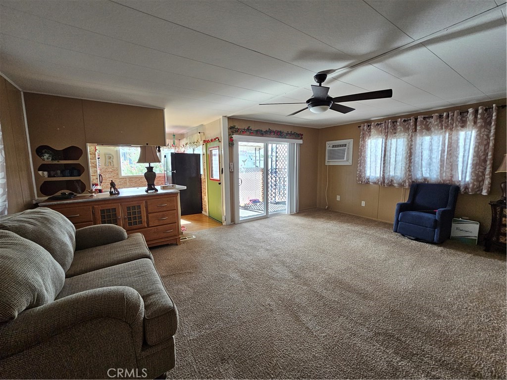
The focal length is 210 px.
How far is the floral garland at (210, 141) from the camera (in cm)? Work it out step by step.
Opposite edges: (202, 141), (220, 139)
Physical size ≈ 37.5 cm
Size in the image = √((220 - 202)² + (141 - 139)²) = 18 px
Depth = focal length · physical size / size in the image = 210 · 37.5 / 18 = 437.5 cm
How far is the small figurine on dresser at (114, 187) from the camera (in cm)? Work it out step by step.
Opposite edges: (112, 179), (112, 195)
Physical size ≈ 21.9 cm
Size in the image = 195 - 179 = 16 px
Depth = focal length · physical size / size in the image = 210 · 21.9 / 16 = 287.4 cm
